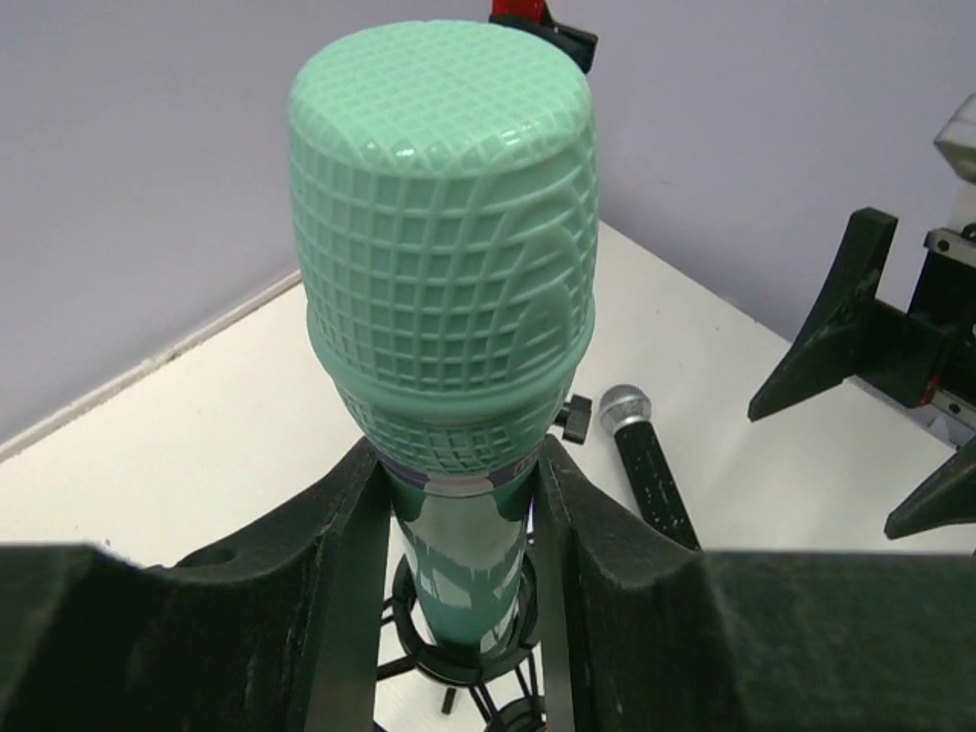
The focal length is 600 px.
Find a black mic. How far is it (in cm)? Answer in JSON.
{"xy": [626, 404], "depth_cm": 57.3}
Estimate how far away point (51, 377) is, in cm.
54.4
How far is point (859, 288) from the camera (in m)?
0.313
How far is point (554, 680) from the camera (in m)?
0.090
